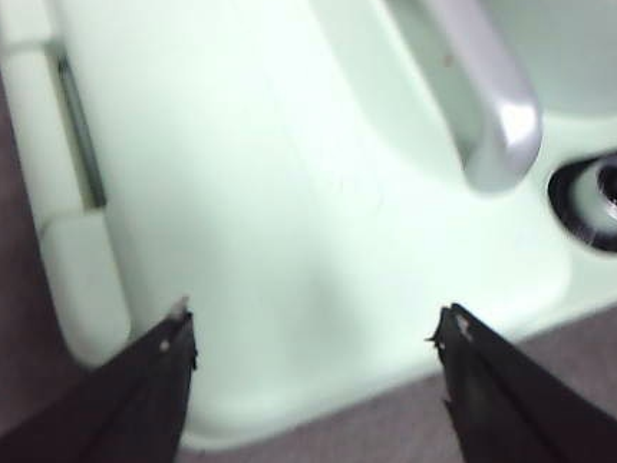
Along the direction of approach, how far does the griddle cover near (238, 113) lie ahead of the tips? Give it in millimetres. Use a full sentence. Along the gripper's pointing direction, the griddle cover near (238, 113) lies ahead of the fingertips by 130 millimeters.
How far should you strafe to line up with the griddle cover near (238, 113)? Give it in millimetres. Use a full sentence. The side-to-side move that centers the gripper on the griddle cover near (238, 113) is 31 millimeters to the left.
